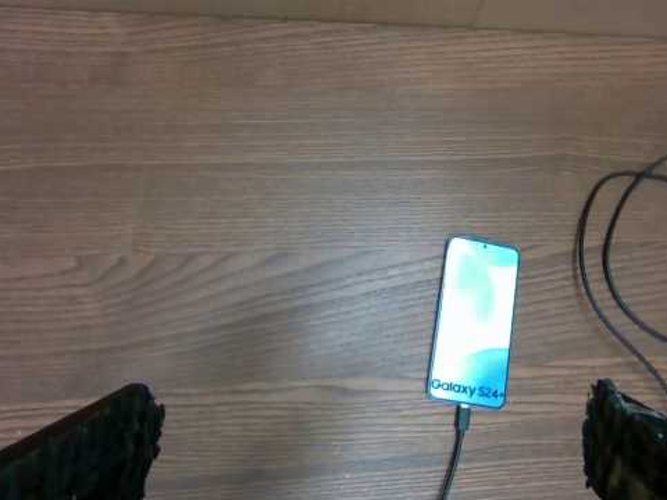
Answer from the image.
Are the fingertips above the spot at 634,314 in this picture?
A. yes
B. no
B
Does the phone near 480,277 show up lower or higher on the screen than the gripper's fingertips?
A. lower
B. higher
B
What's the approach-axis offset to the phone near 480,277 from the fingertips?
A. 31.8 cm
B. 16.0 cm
A
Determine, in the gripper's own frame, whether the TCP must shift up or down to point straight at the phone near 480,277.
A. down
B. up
A
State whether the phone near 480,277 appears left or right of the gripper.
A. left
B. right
B
